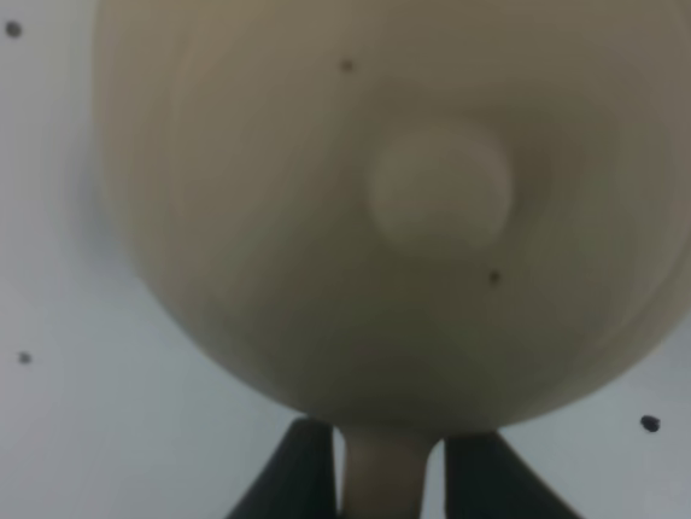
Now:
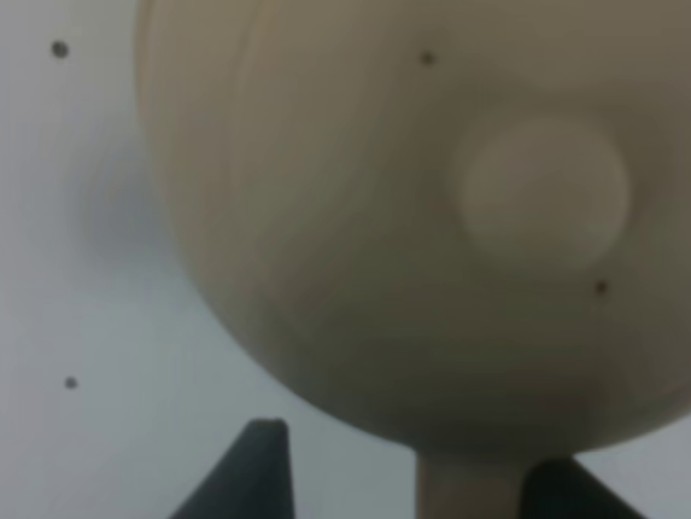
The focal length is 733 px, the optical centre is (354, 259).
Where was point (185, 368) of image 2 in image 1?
[138, 343]
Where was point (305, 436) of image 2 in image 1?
[256, 408]
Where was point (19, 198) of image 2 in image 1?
out of view
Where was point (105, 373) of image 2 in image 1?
[60, 348]
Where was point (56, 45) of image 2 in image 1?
[10, 24]
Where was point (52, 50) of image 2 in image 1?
[7, 29]
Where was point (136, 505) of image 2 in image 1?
[92, 478]
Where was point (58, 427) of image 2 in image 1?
[14, 403]
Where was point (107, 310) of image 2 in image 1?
[62, 286]
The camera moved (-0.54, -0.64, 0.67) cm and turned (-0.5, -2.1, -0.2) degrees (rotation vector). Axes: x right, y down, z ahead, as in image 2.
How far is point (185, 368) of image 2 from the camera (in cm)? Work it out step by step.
Same point in image 1: (138, 343)
Lens distortion: small
Corrected for the turn = (138, 343) rotated by (0.5, 2.1, 0.2) degrees = (167, 335)
Shift in y = 335 - 368 = -33 px
Pixels from centre = 335 - 259 = 76 px
Depth = (focal length × move down - pixels from centre × move ahead) / shift = (733 × (-0.64) - 76 × 0.67) / (-33) = (-469.12 - 50.92) / (-33) = -520.04 / (-33) = 15.8 cm
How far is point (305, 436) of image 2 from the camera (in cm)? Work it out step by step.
Same point in image 1: (256, 408)
Lens distortion: small
Corrected for the turn = (256, 408) rotated by (0.5, 2.1, 0.2) degrees = (283, 400)
Shift in y = 400 - 436 = -36 px
Pixels from centre = 400 - 259 = 141 px
Depth = (focal length × move down - pixels from centre × move ahead) / shift = (733 × (-0.64) - 141 × 0.67) / (-36) = (-469.12 - 94.47) / (-36) = -563.59 / (-36) = 15.7 cm
